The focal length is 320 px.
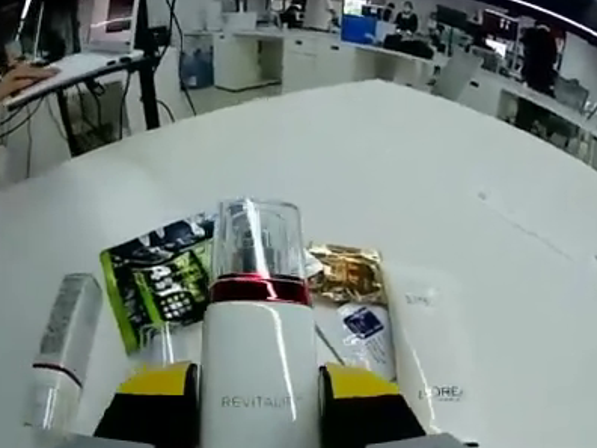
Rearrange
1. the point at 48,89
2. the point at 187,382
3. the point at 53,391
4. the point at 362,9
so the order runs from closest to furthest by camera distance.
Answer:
the point at 187,382 → the point at 53,391 → the point at 48,89 → the point at 362,9

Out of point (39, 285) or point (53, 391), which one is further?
point (39, 285)

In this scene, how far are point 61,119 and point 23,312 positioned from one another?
67.47 inches

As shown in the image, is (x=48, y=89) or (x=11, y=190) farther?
(x=48, y=89)

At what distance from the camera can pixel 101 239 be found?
266 millimetres

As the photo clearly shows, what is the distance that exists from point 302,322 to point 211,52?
12.957 ft

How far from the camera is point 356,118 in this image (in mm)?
589

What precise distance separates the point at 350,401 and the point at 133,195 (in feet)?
1.096

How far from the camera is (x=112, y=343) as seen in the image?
18.1cm

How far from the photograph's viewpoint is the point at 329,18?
3.710 metres

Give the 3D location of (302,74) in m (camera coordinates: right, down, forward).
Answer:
(0.060, -1.355, 2.684)

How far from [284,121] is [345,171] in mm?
205

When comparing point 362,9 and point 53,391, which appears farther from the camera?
point 362,9

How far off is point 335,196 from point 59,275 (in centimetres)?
29.2

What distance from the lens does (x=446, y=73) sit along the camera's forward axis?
1751mm

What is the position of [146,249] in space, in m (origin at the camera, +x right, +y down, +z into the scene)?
(-0.131, 0.022, 0.255)

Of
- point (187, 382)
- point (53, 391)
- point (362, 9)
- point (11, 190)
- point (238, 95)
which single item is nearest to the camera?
point (187, 382)

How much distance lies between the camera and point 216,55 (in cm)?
324.1

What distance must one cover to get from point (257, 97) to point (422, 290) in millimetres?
3350

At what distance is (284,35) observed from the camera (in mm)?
2646

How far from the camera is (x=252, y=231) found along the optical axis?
12.6cm

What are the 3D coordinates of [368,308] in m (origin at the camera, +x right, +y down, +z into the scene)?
(0.052, 0.061, 0.224)

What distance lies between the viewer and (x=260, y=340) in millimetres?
96
